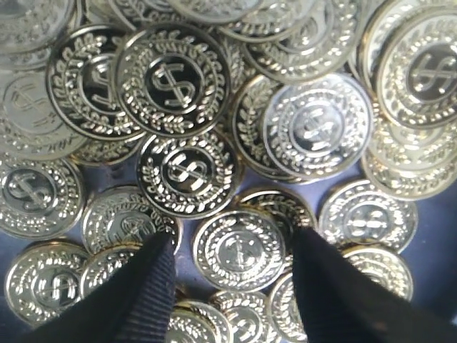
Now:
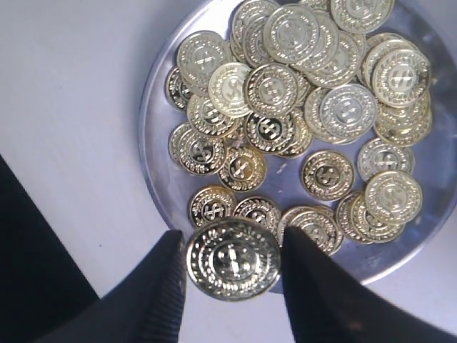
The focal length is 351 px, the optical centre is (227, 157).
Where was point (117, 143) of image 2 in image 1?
out of view
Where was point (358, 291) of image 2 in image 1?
on the gripper
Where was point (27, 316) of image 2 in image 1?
out of view
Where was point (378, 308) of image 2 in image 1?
on the gripper
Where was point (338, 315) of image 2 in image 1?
on the gripper
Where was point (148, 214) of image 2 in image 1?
out of view
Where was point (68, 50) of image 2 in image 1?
out of view
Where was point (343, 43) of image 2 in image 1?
out of view
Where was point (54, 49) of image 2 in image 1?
out of view
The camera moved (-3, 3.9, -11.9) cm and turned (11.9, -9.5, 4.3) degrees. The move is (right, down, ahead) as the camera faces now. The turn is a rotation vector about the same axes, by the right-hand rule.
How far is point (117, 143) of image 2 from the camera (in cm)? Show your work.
Same point in image 1: out of view, so can't triangulate
Estimated depth ≈ 24.6 cm
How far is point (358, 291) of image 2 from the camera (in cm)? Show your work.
Same point in image 1: it moves with the camera, so can't triangulate
Estimated depth ≈ 7.8 cm
